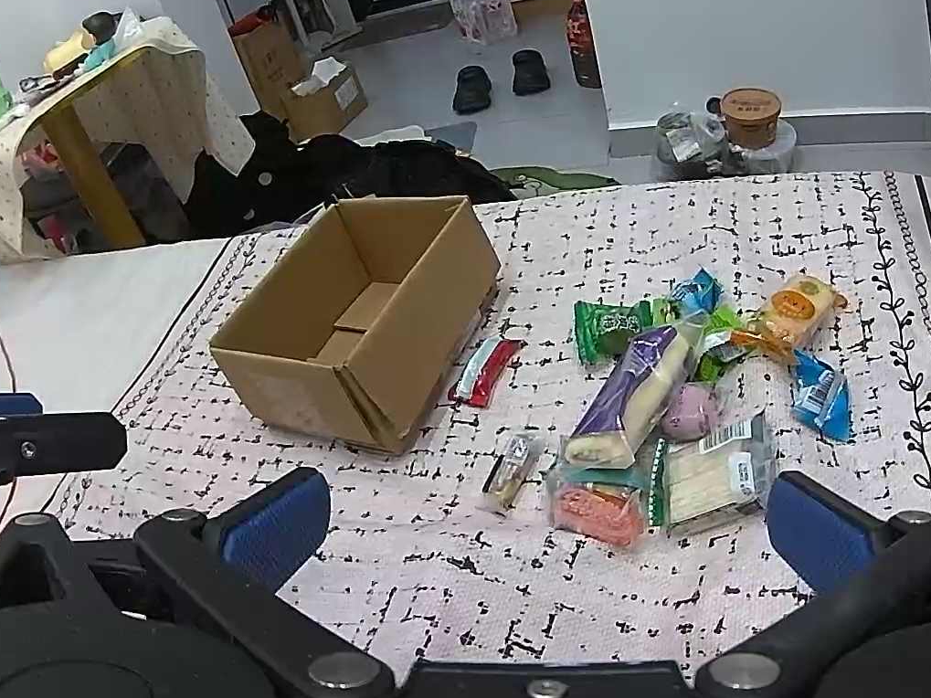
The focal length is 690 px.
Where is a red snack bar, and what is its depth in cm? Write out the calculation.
Pixel: (487, 373)
Endpoints: (466, 404), (504, 337)
Span in the image = √((504 − 466)² + (404 − 337)²) = 77 px
Real span ≈ 6.4 cm
Distance = focal length × real span / span in the image = 690 × 6.4 / 77 = 57.4 cm
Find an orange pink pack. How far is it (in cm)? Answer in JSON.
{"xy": [597, 505], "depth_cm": 40.6}
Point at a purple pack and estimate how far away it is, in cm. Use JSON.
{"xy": [624, 398], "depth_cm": 43.4}
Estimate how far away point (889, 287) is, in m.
0.48
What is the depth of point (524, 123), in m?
1.93
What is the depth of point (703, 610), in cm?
35.6
